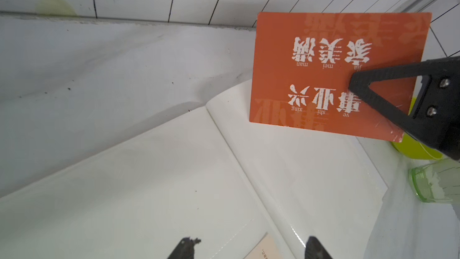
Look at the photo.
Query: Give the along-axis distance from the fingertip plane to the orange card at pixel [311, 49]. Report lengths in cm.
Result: 13.8 cm.
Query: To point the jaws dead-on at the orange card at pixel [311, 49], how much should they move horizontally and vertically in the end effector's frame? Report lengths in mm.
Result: Right by 62 mm, up by 61 mm.
